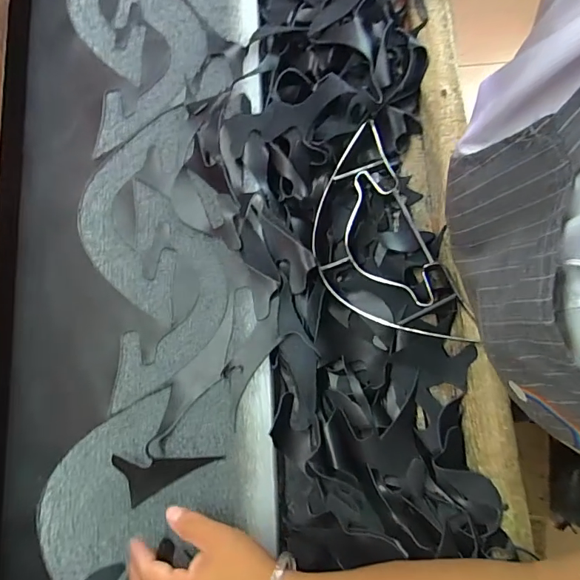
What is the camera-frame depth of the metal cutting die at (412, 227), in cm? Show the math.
Edge pixels: (363, 122), (475, 343)
Physical size parallel to the image plane ≈ 27.0 cm
Size in pixels = √((475 − 363)² + (343 − 122)²) = 248 px
Focal length ≈ 440 px
Distance from the camera = focal length × physical size ÷ size in pixels = 440 × 27.0 ÷ 248 = 47.9 cm
